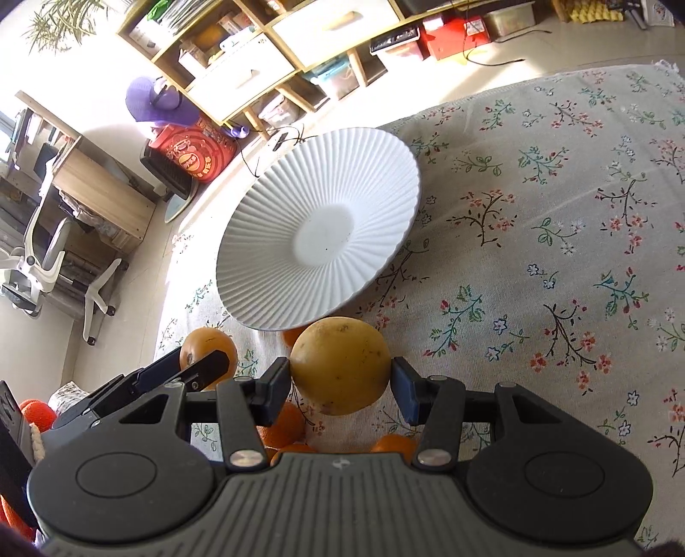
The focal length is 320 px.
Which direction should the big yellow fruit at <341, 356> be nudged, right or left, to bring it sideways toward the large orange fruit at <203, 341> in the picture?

Left

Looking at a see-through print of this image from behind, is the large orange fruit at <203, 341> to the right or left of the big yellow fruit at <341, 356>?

Right

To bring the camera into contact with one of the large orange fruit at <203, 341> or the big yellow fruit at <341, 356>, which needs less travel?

The big yellow fruit

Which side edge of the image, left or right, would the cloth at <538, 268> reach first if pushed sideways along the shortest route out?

Right

